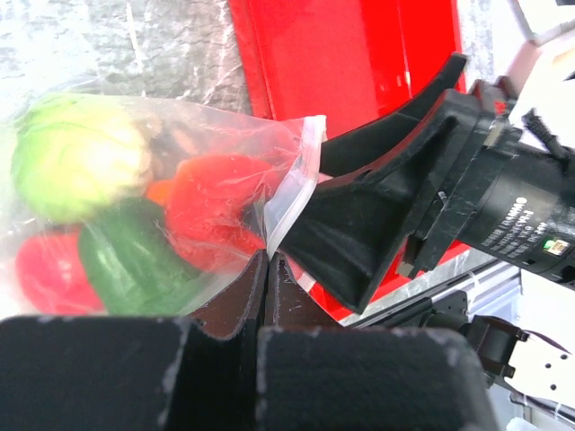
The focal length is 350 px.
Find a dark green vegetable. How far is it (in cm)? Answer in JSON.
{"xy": [138, 276], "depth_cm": 26.2}
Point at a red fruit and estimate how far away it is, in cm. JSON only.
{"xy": [52, 278], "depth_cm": 26.8}
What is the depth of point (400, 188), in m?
0.135
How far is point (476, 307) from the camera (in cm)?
64.1
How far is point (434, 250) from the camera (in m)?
0.164
